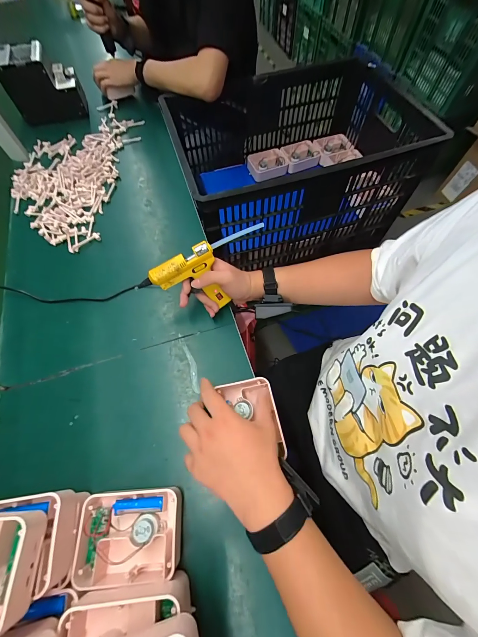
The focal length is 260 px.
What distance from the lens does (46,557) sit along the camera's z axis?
30.7cm

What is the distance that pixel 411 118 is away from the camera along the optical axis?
0.779 meters

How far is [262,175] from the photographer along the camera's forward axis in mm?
948

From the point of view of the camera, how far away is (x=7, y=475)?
15.67 inches

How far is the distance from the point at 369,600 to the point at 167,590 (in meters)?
0.226

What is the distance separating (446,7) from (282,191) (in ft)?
5.191

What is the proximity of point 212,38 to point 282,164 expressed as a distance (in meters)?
0.476

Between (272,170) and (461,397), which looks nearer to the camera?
(461,397)

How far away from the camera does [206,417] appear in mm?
355

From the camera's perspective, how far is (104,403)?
18.03 inches

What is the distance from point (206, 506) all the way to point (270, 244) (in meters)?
0.657

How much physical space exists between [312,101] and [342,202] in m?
0.474

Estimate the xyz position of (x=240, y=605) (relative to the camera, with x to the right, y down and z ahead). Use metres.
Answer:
(0.002, 0.374, 0.343)

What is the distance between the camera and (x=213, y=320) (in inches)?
20.50

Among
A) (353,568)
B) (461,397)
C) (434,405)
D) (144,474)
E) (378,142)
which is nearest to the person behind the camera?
(461,397)

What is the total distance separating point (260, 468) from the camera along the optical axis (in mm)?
304

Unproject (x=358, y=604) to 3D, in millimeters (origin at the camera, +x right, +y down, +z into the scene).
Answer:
(125, 298, 274)

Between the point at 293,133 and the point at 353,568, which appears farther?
the point at 293,133

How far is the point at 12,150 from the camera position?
700 mm

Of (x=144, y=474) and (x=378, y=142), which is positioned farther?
(x=378, y=142)

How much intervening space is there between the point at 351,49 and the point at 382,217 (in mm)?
1897

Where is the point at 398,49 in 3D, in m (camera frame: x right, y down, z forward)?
(0.927, -1.559, 1.524)

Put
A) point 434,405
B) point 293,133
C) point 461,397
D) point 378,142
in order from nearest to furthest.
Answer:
1. point 461,397
2. point 434,405
3. point 378,142
4. point 293,133
